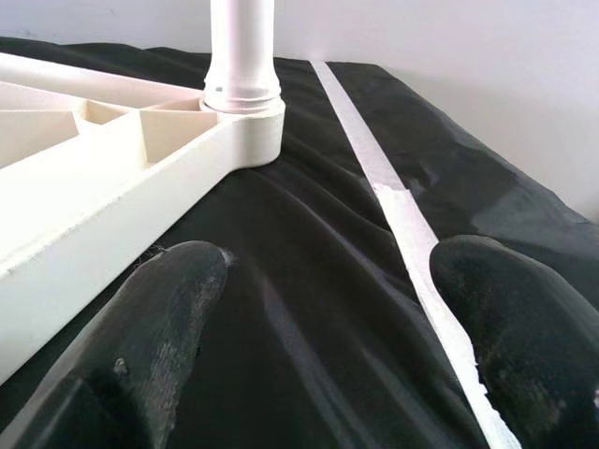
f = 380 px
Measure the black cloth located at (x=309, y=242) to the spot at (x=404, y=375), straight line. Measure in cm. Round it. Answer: roughly 8cm
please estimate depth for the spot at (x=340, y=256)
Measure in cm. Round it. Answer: roughly 19cm
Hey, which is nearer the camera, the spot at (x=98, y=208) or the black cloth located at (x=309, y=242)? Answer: the spot at (x=98, y=208)
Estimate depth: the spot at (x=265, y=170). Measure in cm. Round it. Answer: roughly 27cm
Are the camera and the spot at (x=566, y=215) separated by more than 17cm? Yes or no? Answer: yes
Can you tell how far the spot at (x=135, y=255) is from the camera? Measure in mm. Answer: roughly 167mm
